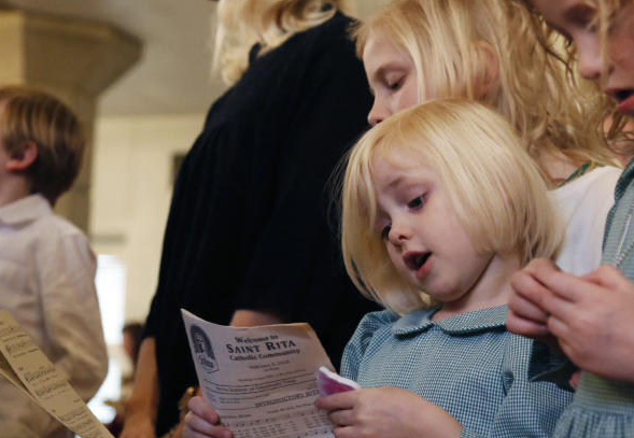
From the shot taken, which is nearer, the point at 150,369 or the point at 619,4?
the point at 619,4

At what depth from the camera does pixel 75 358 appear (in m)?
2.58

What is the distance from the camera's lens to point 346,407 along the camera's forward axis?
123 centimetres

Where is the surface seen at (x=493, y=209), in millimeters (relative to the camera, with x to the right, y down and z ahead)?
(237, -13, 1473)

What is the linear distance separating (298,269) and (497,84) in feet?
1.48

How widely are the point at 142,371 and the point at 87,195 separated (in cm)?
569

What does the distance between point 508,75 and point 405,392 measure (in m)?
0.71

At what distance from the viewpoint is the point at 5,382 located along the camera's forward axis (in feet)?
8.53

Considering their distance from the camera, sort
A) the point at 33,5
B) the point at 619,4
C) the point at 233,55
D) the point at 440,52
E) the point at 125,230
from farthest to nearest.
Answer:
the point at 125,230 > the point at 33,5 > the point at 233,55 > the point at 440,52 > the point at 619,4

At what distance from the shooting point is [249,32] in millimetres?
2163

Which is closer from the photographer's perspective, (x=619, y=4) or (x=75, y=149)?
(x=619, y=4)

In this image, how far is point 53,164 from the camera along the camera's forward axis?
2.97m

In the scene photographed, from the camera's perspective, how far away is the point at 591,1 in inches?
47.8

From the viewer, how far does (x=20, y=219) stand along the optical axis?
111 inches

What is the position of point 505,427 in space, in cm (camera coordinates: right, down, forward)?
(22, 25, 130)

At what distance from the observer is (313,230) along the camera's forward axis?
72.6 inches

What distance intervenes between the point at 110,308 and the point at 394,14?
995 cm

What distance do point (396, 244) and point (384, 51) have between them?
1.45ft

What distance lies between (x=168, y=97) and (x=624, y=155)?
875cm

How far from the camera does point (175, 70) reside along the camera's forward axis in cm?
912

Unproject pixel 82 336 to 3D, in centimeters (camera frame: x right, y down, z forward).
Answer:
(-55, 27, 261)

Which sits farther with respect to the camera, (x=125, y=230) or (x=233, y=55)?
(x=125, y=230)

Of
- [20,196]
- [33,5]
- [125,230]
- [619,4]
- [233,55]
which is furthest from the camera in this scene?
[125,230]
